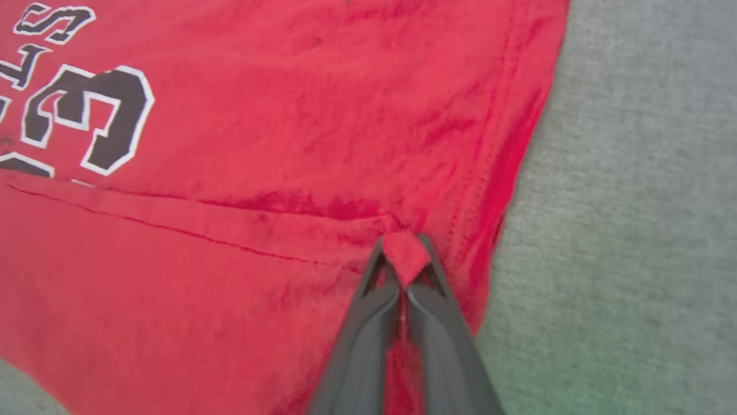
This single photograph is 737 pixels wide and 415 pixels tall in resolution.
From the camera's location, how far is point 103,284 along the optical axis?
0.128m

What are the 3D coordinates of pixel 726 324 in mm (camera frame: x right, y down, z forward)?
(90, 29, 77)

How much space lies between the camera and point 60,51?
0.607 feet

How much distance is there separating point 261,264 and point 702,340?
125mm

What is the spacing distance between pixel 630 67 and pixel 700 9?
3.4cm

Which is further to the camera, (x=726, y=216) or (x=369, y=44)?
(x=369, y=44)

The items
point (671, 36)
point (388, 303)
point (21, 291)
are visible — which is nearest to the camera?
point (388, 303)

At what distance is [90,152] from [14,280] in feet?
0.189

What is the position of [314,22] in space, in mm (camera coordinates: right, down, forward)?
(-20, -69, 135)

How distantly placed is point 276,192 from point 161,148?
2.12 inches

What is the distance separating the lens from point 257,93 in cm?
13.2

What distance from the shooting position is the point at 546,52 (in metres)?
0.110

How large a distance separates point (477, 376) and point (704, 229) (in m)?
0.079

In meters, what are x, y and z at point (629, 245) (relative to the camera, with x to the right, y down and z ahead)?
(0.071, 0.010, 0.089)

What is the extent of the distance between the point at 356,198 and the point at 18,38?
231mm

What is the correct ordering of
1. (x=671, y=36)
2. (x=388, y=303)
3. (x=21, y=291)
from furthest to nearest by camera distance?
1. (x=21, y=291)
2. (x=671, y=36)
3. (x=388, y=303)

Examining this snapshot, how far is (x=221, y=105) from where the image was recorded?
0.443 ft

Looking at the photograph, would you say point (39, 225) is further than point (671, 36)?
Yes

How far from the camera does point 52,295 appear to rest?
13.3 centimetres

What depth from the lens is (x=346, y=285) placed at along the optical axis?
0.103m

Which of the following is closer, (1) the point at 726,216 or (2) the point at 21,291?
(1) the point at 726,216

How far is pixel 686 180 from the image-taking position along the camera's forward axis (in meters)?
0.090

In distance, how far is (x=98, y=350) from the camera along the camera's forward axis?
12.0 centimetres
